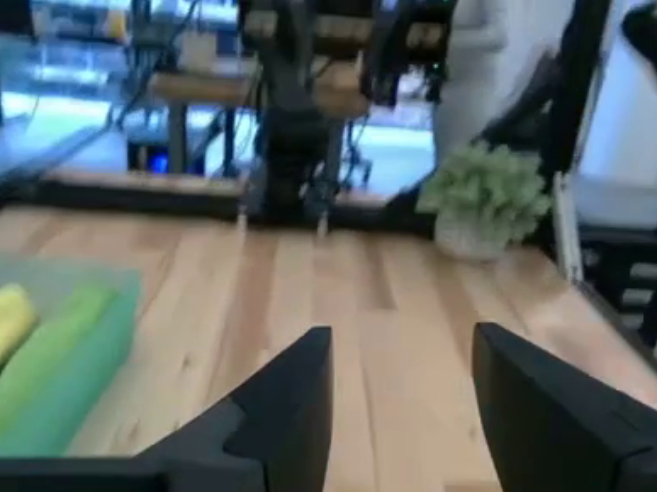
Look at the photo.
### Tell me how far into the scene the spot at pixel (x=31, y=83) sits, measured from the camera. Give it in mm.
3615 mm.

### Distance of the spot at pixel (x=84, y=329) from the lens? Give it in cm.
39.6 cm.

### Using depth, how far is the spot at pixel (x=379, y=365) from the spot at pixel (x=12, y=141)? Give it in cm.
393.1 cm.

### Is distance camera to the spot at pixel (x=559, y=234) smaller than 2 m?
Yes.

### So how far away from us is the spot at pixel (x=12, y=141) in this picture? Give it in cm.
368.5 cm.

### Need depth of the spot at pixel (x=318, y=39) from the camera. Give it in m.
0.487 m.

